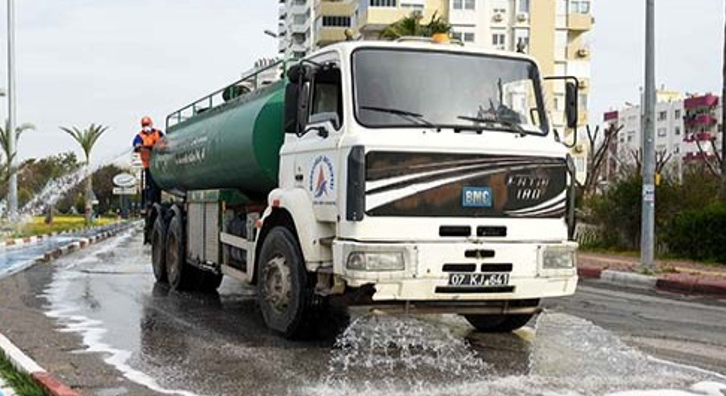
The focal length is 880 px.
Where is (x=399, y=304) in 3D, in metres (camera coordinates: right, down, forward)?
(0.32, 0.92, 7.68)

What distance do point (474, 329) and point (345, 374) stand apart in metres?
2.60

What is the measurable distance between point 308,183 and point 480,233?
1.67 meters

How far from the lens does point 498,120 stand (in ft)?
26.5

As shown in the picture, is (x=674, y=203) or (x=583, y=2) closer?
(x=674, y=203)

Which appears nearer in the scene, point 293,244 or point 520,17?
point 293,244

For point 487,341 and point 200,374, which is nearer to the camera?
point 200,374

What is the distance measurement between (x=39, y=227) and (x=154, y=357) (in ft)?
109

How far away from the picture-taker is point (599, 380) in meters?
6.95

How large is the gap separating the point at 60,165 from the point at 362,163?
68962mm

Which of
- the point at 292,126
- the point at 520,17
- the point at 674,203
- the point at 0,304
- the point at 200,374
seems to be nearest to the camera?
the point at 200,374

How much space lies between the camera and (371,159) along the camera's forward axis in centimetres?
738

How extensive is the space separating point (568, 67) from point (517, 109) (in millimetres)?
66151

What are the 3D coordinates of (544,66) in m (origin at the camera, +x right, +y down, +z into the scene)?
(14.31, -10.40, 70.19)

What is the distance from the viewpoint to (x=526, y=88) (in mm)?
8451

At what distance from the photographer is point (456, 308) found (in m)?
7.76

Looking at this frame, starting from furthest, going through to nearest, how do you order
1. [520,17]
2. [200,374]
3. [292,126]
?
[520,17], [292,126], [200,374]

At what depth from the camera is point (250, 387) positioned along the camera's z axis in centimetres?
659

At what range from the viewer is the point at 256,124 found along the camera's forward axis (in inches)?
365

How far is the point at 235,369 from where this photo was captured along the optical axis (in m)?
7.24

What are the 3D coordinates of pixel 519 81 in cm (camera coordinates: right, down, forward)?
(148, -111, 844)

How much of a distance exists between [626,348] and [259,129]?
4.25 m

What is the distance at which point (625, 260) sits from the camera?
20383 millimetres
